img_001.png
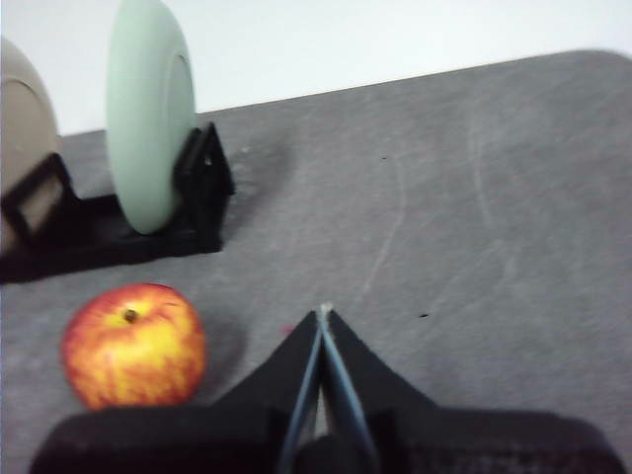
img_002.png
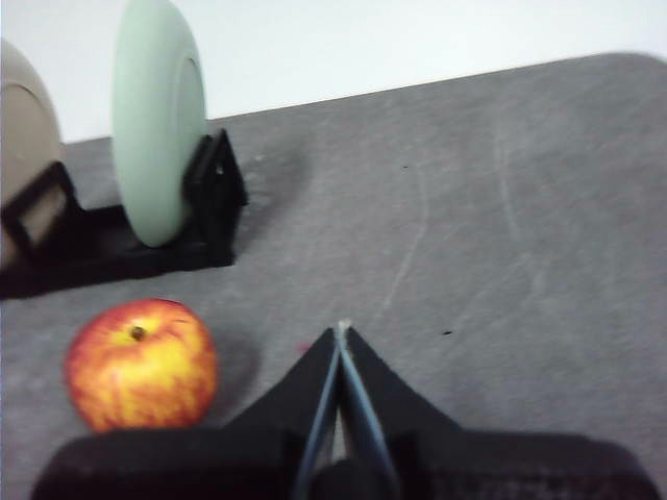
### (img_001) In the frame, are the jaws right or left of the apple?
right

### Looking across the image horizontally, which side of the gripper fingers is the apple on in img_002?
left

